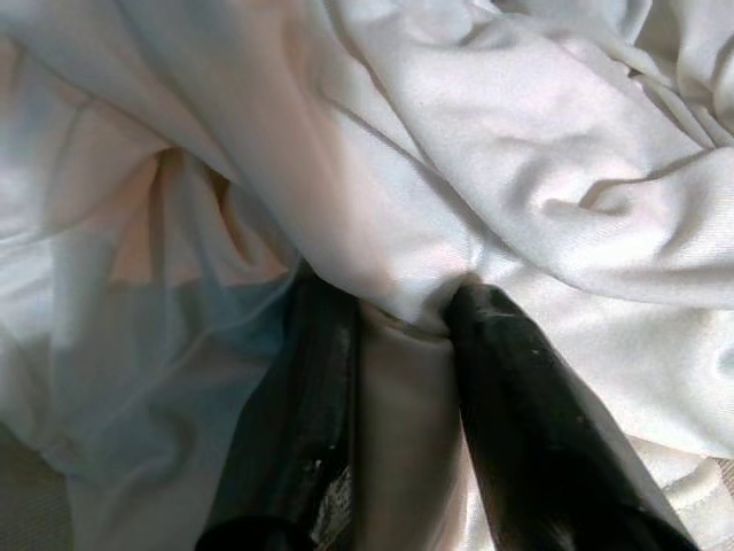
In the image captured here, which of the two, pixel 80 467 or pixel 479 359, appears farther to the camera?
pixel 80 467

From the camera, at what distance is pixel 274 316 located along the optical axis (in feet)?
0.29

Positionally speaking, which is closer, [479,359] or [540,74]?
[479,359]

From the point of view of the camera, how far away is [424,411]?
3.18 inches

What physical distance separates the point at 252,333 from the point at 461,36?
75mm

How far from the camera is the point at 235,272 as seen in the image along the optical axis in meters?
0.09

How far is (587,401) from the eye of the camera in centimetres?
6.4

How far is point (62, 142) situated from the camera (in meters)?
0.09

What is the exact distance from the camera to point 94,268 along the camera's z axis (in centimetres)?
9.7

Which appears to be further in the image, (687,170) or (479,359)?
(687,170)

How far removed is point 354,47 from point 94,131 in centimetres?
5.2

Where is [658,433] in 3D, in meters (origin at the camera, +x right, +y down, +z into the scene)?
(0.064, 0.036, 0.101)

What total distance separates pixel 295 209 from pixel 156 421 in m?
0.05

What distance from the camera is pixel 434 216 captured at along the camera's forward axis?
91 millimetres

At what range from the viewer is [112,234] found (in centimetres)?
9.6

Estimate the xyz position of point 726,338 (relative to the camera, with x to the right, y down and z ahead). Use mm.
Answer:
(76, 14, 97)

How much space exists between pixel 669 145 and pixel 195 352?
0.387 ft

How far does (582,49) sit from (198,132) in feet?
0.32

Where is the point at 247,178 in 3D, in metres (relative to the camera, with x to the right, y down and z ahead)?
(-0.021, -0.016, 0.082)

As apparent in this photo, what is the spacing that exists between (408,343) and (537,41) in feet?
0.25

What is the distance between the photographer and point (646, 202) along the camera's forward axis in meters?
0.10
